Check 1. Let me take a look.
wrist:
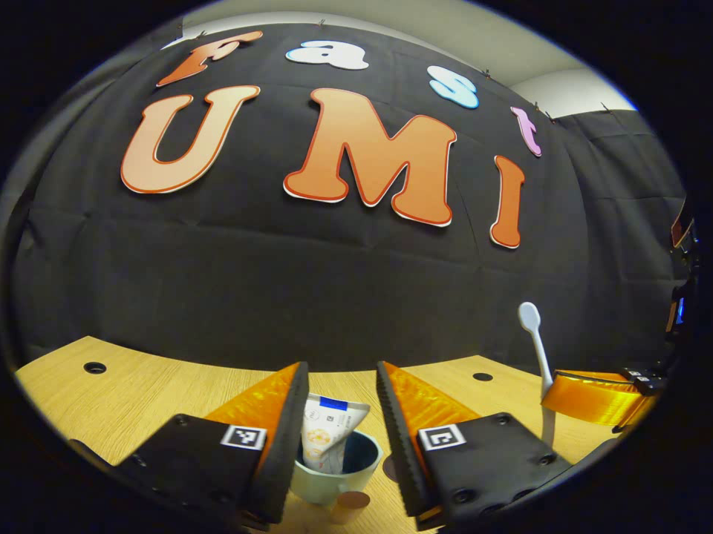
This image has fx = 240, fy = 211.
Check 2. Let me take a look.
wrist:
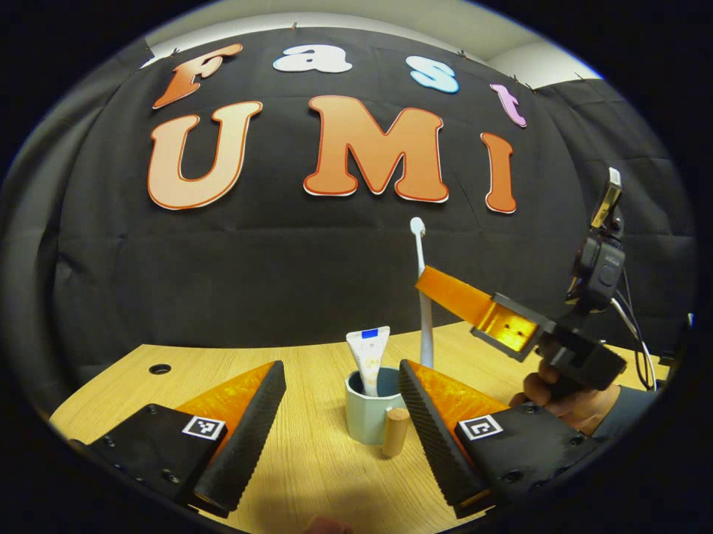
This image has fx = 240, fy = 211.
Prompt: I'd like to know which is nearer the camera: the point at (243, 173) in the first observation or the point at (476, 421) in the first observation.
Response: point at (476, 421) in the first observation

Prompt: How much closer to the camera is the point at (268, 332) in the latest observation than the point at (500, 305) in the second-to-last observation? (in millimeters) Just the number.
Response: 84

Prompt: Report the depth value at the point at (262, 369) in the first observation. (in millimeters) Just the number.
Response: 436

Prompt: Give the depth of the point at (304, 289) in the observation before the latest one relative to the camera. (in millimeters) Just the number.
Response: 447

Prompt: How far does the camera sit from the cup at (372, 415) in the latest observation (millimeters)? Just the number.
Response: 217

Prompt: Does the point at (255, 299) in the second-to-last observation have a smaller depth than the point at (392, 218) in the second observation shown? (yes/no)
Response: yes

